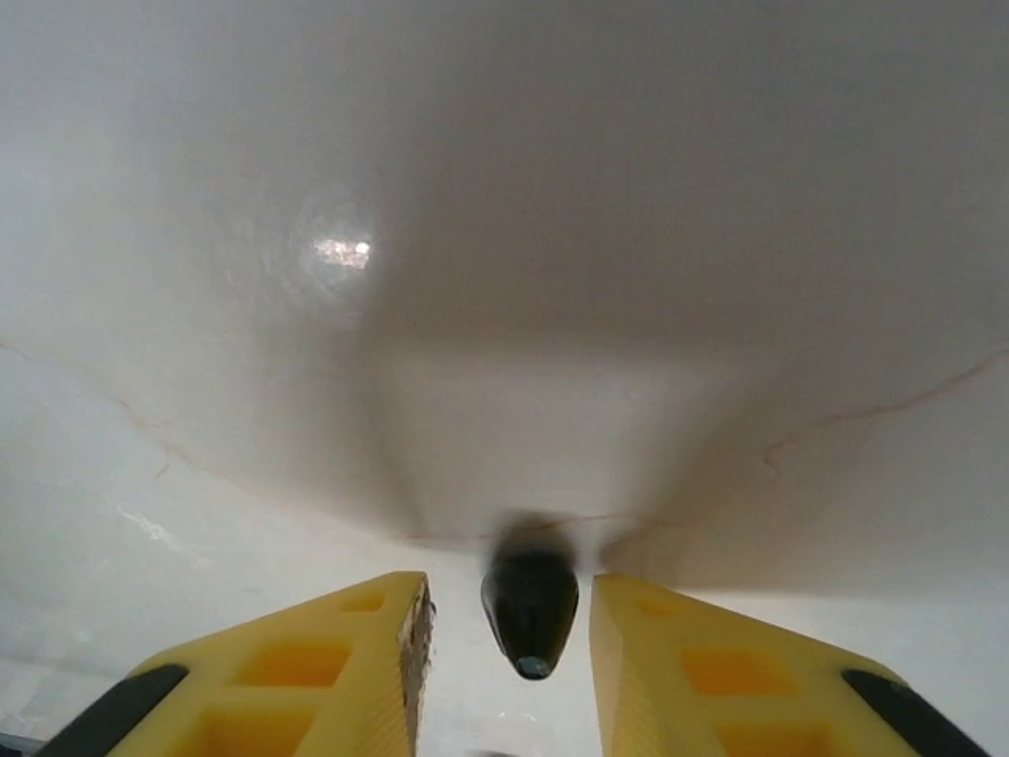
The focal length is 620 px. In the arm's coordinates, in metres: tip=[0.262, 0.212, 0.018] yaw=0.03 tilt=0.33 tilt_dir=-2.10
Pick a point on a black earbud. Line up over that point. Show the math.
Black earbud: at (532, 607)
Where the gripper would land: (510, 600)
Error right in the image ≈ 0.003 m
Error up in the image ≈ 0.005 m
Image right, in the arm's axes = (cos(yaw), sin(yaw)) = (cos(0.03), sin(0.03)) = (1.000, 0.030)
Image up, in the arm's axes = (-sin(yaw), cos(yaw)) = (-0.030, 1.000)
Move = error right · image right + error up · image up = 0.003 · (1.000, 0.030) + 0.005 · (-0.030, 1.000) = (0.003, 0.005) m
New position = tip + move = (0.262, 0.212) + (0.003, 0.005) = (0.265, 0.217) m
Length of the move = √(0.003² + 0.005²) = 0.006 m
Lined up before moving (within 0.02 m)? 0.006 < 0.02, so yes
